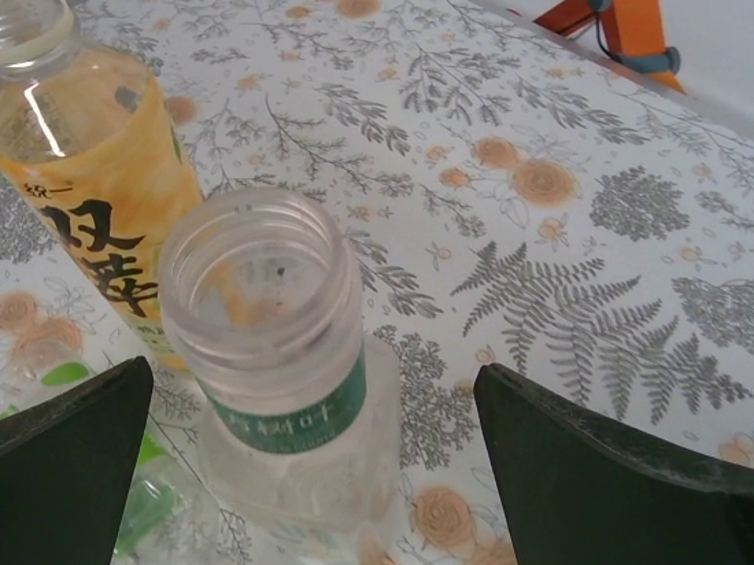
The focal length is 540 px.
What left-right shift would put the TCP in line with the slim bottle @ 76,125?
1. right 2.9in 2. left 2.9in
2
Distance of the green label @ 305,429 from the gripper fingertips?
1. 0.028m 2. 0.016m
1
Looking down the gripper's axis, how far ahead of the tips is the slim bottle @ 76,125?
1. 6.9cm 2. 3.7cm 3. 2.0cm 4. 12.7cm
1
